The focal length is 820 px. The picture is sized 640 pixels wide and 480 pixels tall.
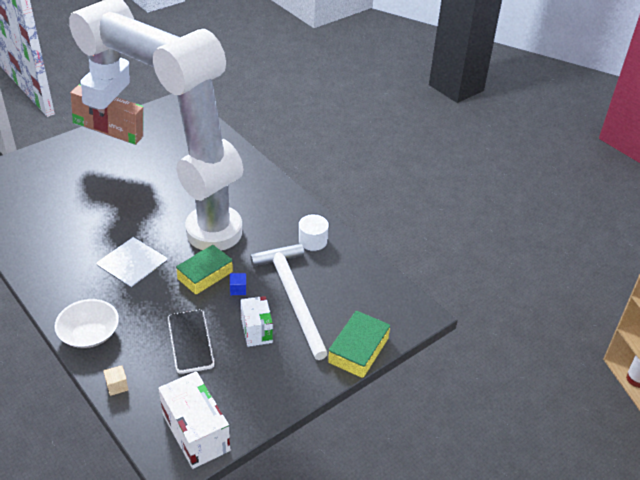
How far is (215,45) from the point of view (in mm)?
1508

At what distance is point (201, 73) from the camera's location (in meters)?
1.497

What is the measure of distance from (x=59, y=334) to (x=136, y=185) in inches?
18.98

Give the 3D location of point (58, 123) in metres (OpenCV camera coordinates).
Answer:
(-1.141, -0.508, 3.579)

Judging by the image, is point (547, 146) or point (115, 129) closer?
point (115, 129)

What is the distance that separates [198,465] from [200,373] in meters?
0.193

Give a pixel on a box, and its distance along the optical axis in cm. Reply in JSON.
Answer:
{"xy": [195, 419], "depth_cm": 134.1}

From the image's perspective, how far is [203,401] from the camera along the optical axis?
1367 millimetres

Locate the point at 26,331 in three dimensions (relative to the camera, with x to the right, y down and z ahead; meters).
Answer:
(-0.972, 0.303, 2.716)

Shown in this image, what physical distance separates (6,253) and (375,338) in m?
0.796

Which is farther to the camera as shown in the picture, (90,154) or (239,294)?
(90,154)

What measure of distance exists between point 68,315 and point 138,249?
229mm

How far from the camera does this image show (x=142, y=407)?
1447 millimetres

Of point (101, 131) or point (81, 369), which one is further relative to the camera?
point (101, 131)

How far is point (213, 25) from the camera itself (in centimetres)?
426.1

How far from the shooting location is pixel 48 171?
192.0 cm

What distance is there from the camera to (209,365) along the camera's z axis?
151.0 centimetres

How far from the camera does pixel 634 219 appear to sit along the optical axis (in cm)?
324.7

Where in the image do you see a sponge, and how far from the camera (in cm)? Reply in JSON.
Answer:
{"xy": [204, 269], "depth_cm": 165.2}
